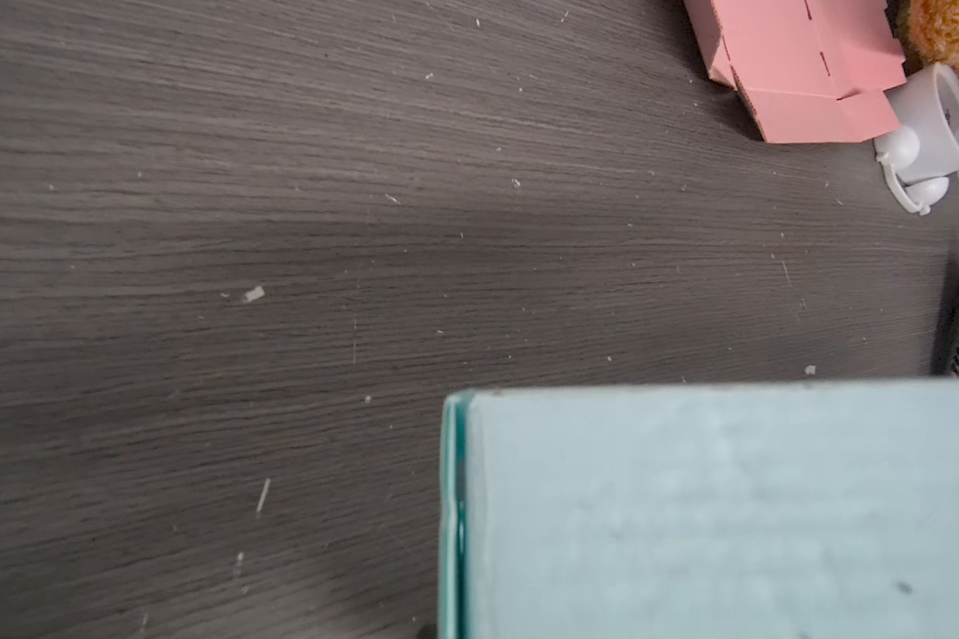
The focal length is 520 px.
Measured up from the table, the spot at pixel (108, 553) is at 0.0 cm.
